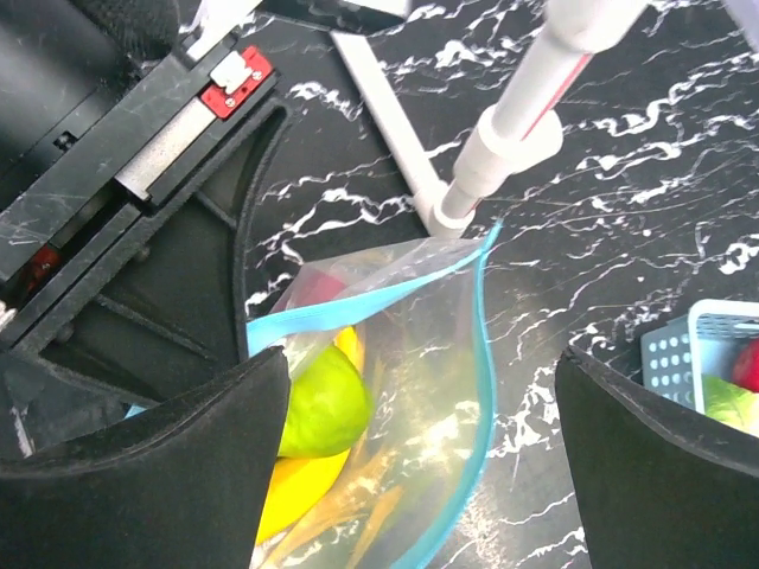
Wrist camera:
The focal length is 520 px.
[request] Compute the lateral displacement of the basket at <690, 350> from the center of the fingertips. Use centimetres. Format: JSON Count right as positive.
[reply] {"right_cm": 20.2}
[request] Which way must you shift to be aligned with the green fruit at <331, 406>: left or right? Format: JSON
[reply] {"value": "left"}
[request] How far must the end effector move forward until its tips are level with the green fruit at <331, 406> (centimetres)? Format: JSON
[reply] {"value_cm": 5.2}
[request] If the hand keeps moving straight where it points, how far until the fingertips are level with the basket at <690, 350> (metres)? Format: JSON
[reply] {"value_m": 0.129}
